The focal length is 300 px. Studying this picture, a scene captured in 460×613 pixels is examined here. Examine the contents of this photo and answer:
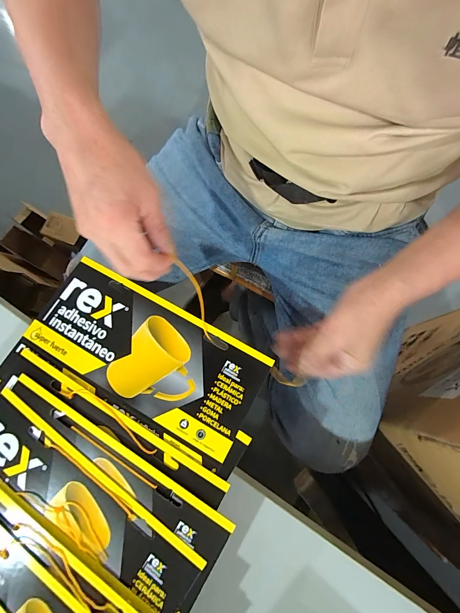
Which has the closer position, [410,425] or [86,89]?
[86,89]

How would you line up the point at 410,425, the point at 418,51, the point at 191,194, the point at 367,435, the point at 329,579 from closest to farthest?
the point at 418,51, the point at 329,579, the point at 410,425, the point at 367,435, the point at 191,194

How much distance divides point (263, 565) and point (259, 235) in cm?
34.2

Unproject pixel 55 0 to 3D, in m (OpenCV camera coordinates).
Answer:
(-0.141, -0.248, 0.240)

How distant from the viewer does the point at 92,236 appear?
240 mm

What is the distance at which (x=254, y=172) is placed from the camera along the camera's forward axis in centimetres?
33.7

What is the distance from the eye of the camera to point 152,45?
119.3 centimetres

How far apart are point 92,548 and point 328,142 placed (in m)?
0.38

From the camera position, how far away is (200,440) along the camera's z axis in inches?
9.99

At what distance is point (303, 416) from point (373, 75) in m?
0.35

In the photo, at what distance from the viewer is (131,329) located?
28.4 centimetres

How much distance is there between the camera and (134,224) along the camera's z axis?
23.9 cm

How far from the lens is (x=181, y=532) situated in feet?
0.76

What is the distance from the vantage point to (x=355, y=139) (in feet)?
0.81

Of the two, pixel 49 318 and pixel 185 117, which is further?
pixel 185 117

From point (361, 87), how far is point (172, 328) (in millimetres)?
244

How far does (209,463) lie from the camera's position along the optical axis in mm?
249

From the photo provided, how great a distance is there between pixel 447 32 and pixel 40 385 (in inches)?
15.10

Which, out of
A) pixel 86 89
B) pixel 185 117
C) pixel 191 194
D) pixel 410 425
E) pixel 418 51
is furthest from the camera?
pixel 185 117

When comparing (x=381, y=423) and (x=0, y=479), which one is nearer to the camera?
(x=0, y=479)

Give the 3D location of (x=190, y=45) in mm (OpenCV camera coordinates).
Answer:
(-167, -1102, 1246)

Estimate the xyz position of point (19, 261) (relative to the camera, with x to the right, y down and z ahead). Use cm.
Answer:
(-73.3, -15.7, 102.9)

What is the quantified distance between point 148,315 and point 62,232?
84.7cm
